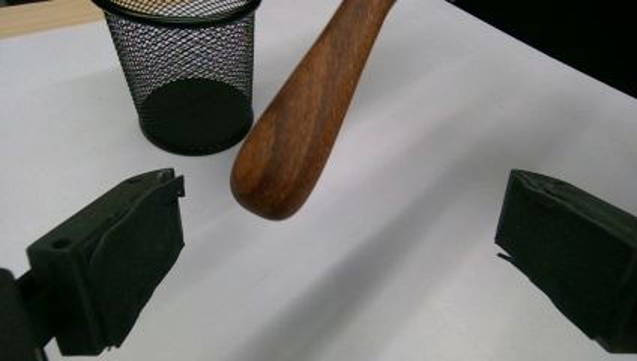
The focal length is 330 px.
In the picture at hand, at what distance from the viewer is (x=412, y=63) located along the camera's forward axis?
35.6 cm

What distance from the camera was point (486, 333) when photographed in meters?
0.18

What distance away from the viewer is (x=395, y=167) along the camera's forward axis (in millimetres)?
255

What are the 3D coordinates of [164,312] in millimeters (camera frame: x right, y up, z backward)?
(-78, -66, -164)

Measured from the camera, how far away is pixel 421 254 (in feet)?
0.69

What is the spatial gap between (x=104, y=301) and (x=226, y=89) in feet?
0.55

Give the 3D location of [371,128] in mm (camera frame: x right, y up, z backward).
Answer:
(45, 44, -278)

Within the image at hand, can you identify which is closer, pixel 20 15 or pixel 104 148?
pixel 104 148

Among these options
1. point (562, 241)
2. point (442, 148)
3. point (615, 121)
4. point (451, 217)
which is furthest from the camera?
point (615, 121)

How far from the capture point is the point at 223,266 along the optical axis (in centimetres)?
18.4

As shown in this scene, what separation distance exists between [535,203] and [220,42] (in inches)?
6.51

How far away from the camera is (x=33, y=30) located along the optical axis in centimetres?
29.1

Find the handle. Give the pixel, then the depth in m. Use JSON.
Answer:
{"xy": [299, 130], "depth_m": 0.111}

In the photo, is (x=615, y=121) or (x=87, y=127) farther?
(x=615, y=121)

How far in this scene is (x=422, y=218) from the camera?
0.23m

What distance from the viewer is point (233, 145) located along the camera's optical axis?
0.24 m

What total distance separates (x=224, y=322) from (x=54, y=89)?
22.2 cm

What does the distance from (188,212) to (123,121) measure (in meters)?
0.10
